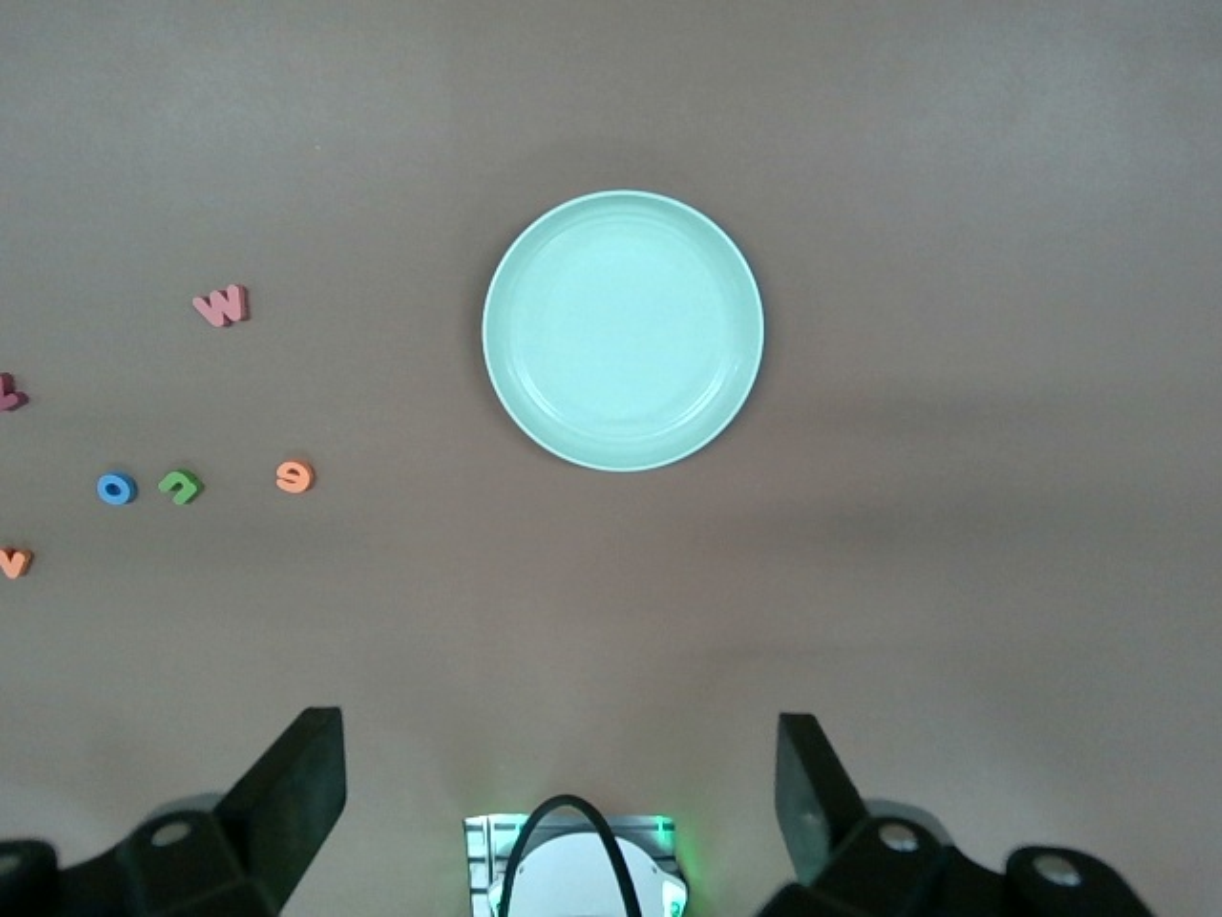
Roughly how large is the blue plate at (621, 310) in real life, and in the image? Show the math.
Physical size ~ 19.7 cm
Edges: (623, 191), (623, 470)
Apparent size = 470 - 191 = 279 px
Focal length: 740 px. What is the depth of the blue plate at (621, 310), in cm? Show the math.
Distance from the camera = focal length * physical size / apparent size = 740 * 19.7 / 279 = 52.3 cm
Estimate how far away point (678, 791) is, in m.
0.677
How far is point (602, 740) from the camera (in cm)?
65.8
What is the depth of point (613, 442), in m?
0.561
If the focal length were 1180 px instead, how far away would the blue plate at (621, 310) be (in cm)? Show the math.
Distance from the camera = focal length * physical size / apparent size = 1180 * 19.7 / 279 = 83.3 cm
